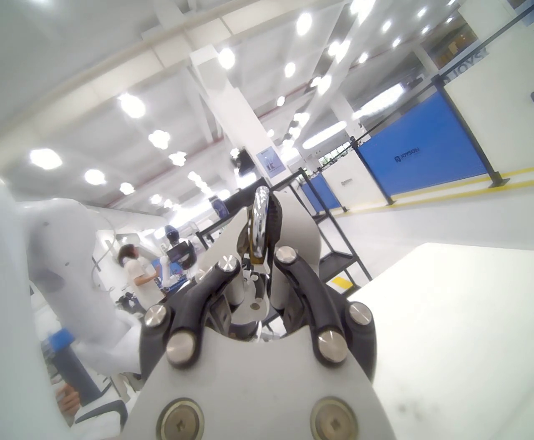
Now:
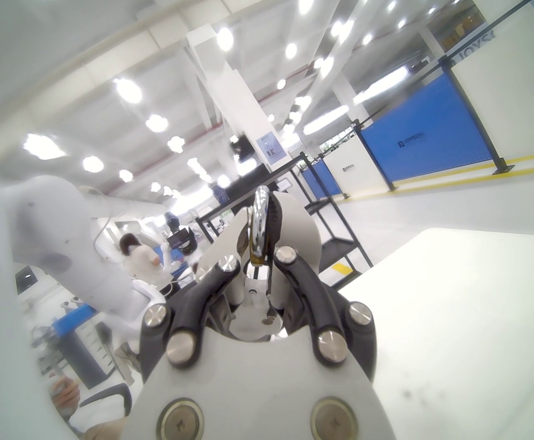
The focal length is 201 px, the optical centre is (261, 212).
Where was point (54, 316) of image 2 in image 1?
[49, 330]
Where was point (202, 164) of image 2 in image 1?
[203, 177]
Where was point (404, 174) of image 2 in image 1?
[402, 188]
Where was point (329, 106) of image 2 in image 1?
[327, 122]
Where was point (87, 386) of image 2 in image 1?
[82, 403]
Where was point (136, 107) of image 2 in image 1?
[139, 122]
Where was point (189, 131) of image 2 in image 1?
[191, 145]
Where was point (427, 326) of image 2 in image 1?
[422, 340]
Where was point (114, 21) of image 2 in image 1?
[120, 40]
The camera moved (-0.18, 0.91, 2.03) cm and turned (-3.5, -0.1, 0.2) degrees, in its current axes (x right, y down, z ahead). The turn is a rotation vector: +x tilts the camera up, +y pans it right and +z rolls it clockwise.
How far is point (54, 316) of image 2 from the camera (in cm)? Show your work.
In image 1: (49, 330)
Lens distortion: too large to triangulate
Estimated depth: about 326.5 cm
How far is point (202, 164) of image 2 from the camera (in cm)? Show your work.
In image 1: (203, 177)
Lens distortion: small
Corrected for the turn = (203, 177) rotated by (3.5, 0.1, -0.2) degrees = (203, 164)
Parallax in x = 203 - 202 = 1 px, too small to triangulate
Estimated depth: about 627.6 cm
